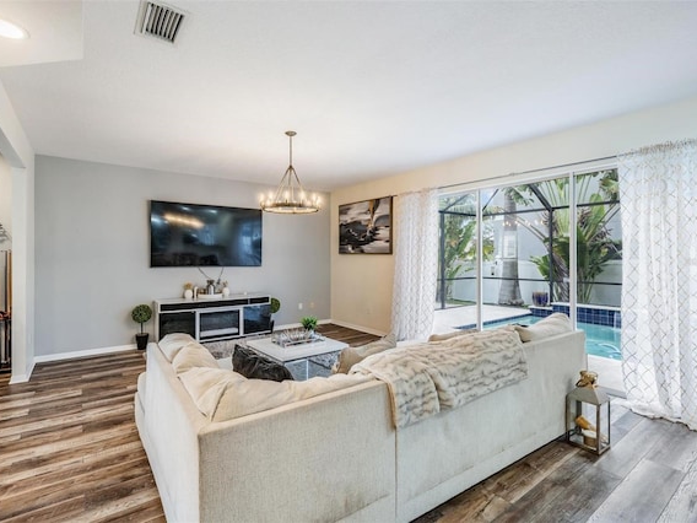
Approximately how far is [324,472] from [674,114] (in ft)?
12.8

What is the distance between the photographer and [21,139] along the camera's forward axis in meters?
3.26

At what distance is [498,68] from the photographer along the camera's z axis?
241 centimetres

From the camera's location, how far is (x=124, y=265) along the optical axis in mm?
4722

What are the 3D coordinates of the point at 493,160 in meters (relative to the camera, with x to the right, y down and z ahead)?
(1.76, -1.23, 4.23)

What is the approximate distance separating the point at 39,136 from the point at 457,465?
4.93m

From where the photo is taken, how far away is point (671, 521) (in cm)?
182

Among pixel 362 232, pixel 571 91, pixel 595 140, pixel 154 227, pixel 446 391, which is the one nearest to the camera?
pixel 446 391

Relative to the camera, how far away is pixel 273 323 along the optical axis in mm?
5744

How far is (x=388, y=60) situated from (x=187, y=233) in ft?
13.2

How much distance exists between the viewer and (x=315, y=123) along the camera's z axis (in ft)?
10.8

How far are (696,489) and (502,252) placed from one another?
9.27ft

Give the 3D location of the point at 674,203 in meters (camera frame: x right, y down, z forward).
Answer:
(2.71, -0.49, 2.96)

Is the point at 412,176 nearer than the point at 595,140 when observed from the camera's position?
No

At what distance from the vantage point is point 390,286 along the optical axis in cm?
559

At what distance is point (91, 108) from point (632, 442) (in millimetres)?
5080

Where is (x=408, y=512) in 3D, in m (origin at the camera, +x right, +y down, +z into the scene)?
(0.28, 1.21, 1.67)

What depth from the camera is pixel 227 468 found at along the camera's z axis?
1173 mm

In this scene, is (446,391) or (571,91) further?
(571,91)

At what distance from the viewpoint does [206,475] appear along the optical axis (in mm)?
1135

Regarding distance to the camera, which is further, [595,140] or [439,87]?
[595,140]

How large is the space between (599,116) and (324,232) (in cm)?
451

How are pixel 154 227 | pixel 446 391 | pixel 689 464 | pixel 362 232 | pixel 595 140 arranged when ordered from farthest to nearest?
pixel 362 232, pixel 154 227, pixel 595 140, pixel 689 464, pixel 446 391
